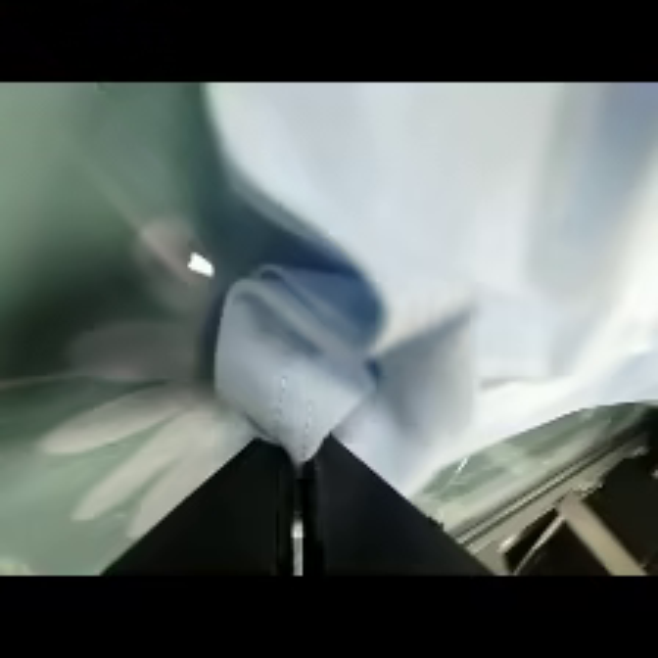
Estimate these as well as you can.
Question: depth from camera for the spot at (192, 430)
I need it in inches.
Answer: Estimated at 6.6 in.

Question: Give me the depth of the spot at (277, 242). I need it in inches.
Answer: Close to 5.6 in.

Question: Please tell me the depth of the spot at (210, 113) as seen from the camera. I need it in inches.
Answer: The camera is 4.5 in from the spot at (210, 113).

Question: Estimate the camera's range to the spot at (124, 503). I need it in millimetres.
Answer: It's roughly 169 mm from the lens.

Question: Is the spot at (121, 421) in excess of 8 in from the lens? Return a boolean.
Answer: False

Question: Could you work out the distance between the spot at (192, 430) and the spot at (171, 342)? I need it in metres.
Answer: They're about 0.031 m apart.

